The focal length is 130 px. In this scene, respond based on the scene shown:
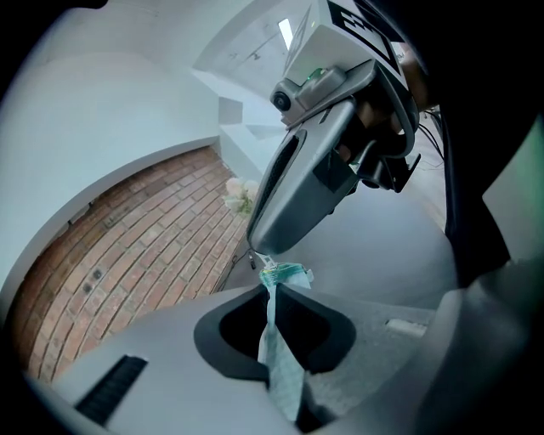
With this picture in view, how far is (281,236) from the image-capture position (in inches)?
3.43

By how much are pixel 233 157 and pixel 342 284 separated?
3.472 feet

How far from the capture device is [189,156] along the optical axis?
738 mm

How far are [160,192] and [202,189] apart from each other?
0.255 m

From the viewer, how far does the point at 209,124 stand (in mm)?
799

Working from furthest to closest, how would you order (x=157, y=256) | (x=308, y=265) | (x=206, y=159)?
(x=206, y=159)
(x=157, y=256)
(x=308, y=265)

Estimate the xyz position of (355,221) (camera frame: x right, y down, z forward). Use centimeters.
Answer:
(23.1, 0.7, 31.7)

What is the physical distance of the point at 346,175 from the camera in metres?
0.070

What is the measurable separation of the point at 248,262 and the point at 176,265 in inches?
12.97

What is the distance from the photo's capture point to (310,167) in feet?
0.214

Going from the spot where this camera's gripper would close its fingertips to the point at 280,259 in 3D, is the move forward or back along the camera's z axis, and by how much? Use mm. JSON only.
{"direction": "forward", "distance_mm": 310}

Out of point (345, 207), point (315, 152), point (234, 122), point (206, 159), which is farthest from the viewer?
point (234, 122)

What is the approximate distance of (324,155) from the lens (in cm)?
6.2

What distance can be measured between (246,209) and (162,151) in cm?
54.3

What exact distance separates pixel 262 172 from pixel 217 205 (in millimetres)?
439

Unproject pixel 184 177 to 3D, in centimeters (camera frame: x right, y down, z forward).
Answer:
(-52.3, -25.1, 66.6)

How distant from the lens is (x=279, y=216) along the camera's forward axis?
0.256 feet

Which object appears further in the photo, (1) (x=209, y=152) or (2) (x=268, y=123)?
(2) (x=268, y=123)

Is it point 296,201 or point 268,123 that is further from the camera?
point 268,123

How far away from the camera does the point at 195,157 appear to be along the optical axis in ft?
2.546

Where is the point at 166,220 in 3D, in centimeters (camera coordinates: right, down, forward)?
(-50.3, 0.8, 51.6)

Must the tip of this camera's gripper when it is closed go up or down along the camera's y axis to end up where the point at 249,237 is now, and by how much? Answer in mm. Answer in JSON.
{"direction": "up", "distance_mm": 39}

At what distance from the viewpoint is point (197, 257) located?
57.1cm

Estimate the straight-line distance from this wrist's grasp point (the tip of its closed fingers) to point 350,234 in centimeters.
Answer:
27.3

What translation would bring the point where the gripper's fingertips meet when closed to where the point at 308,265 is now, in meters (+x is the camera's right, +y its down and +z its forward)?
(0.088, 0.069, 0.209)

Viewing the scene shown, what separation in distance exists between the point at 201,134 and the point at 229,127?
0.293m
